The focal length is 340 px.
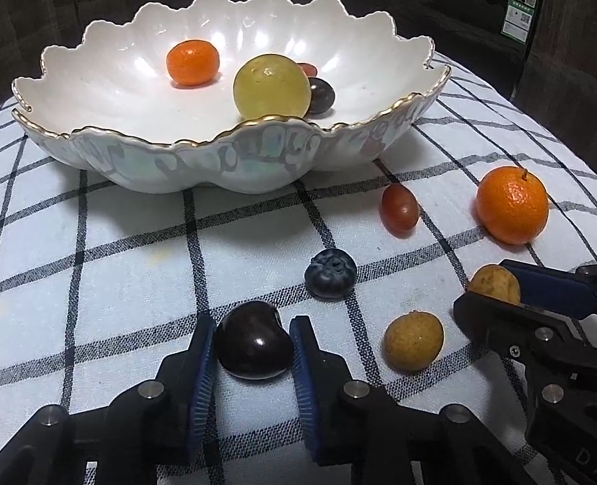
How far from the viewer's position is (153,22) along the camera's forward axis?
25.0 cm

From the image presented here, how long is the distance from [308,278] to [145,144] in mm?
81

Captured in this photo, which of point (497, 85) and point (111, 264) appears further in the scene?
point (497, 85)

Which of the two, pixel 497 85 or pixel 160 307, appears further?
pixel 497 85

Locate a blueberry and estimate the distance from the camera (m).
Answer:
[331,273], 0.135 m

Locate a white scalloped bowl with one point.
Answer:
(201, 163)

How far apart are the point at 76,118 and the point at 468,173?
0.874 ft

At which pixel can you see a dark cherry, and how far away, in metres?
(253,349), 0.104 metres

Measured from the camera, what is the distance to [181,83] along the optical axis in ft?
0.794

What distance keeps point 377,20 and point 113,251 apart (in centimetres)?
26.7

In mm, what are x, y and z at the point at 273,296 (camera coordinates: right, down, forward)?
(-10, 23, 141)

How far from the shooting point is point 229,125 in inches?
8.30

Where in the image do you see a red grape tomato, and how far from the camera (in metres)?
(398,207), 0.162 metres

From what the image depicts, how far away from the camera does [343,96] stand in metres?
0.245

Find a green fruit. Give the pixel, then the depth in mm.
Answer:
(271, 86), 177 mm

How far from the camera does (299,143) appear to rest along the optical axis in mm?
116

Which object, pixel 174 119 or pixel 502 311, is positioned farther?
pixel 174 119

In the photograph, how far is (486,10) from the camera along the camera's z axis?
381 millimetres

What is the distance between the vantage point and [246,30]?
0.280m

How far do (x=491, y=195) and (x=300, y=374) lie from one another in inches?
5.39

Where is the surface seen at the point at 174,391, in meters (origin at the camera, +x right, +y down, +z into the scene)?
(-0.031, 0.038, 0.076)

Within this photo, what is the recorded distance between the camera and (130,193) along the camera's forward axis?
0.173 metres
